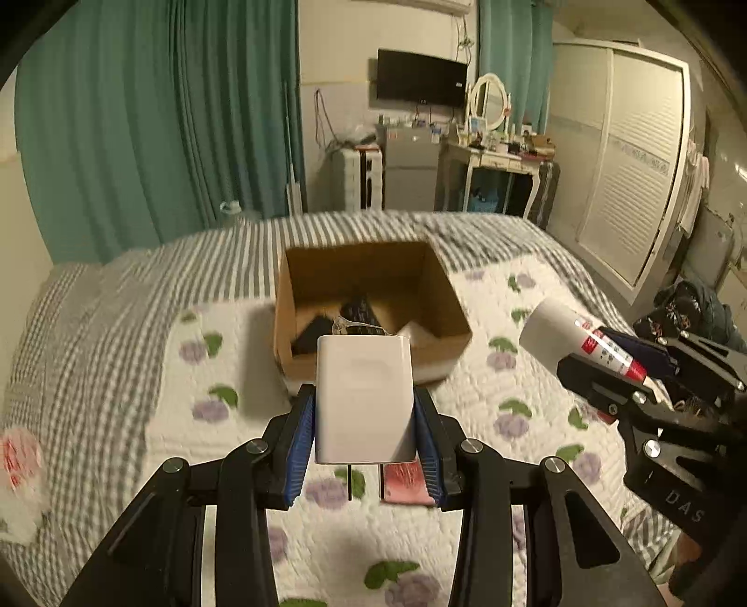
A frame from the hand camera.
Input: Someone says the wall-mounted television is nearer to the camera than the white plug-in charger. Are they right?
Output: no
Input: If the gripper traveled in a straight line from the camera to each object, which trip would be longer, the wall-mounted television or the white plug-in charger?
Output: the wall-mounted television
